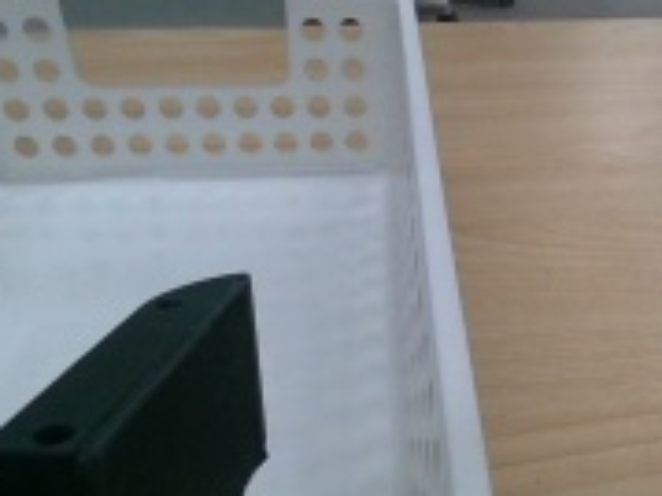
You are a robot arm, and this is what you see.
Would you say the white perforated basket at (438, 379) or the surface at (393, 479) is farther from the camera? The surface at (393, 479).
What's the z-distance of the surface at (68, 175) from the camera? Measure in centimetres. 34.2 cm.
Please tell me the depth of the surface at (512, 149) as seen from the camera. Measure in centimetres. 35.5 cm.
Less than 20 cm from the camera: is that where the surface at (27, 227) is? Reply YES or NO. NO.
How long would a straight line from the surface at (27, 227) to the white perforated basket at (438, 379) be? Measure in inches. 9.0 in.
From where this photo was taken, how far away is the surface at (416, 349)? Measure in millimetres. 179 mm.
